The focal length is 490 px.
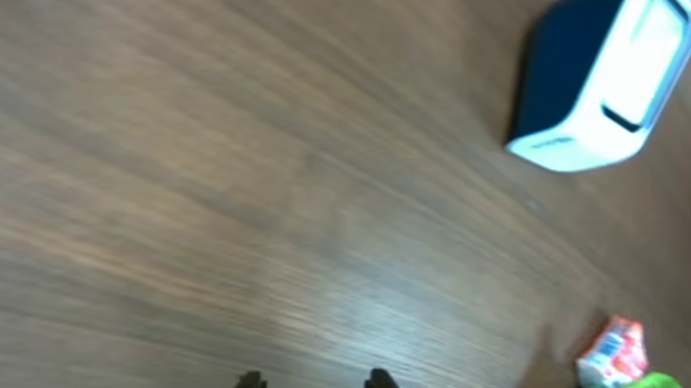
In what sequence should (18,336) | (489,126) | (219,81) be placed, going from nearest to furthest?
(18,336) → (219,81) → (489,126)

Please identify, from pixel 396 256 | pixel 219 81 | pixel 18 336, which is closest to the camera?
pixel 18 336

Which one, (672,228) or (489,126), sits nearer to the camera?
(489,126)

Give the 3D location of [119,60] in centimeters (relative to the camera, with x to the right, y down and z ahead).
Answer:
(-9.8, -5.8, 20.9)

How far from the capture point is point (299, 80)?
26.5cm

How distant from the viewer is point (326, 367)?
0.27 metres

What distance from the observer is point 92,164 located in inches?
7.91

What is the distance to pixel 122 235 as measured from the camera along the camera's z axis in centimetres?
20.7

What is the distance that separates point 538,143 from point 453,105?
68 millimetres

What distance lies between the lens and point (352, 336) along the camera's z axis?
0.935ft

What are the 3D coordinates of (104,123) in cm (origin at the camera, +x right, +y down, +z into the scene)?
(-10.3, -3.0, 20.4)

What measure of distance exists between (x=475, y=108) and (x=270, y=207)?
0.18 m

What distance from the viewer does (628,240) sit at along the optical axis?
501mm

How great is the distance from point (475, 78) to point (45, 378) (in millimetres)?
314

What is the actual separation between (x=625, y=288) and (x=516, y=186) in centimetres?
21.7

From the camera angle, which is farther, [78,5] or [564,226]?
[564,226]

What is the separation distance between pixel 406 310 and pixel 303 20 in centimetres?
18.5

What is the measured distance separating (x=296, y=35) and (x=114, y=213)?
0.13m

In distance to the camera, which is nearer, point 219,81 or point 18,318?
point 18,318

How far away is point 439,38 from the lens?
33.2cm

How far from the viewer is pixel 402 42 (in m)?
0.31

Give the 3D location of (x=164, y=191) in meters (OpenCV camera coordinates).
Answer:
(-0.083, -0.001, 0.219)

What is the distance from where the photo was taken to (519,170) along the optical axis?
38.6cm
